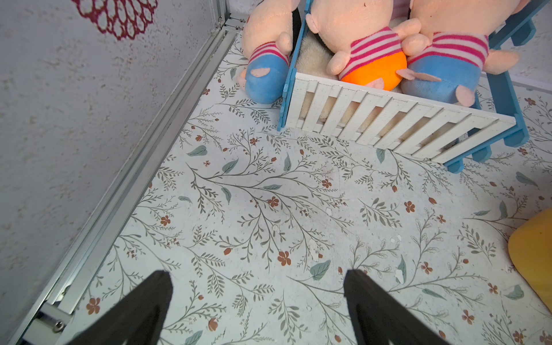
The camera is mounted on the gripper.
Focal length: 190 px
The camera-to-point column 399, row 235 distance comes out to 27.4 cm.
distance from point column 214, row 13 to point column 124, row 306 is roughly 57.7 cm
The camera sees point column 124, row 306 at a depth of 6.8 cm.
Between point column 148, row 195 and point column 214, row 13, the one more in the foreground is point column 148, row 195.
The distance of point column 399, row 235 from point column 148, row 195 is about 37.4 cm.
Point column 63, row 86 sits 24.1 cm from the camera.
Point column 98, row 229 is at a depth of 29.2 cm.
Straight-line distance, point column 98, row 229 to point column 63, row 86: 18.8 cm.
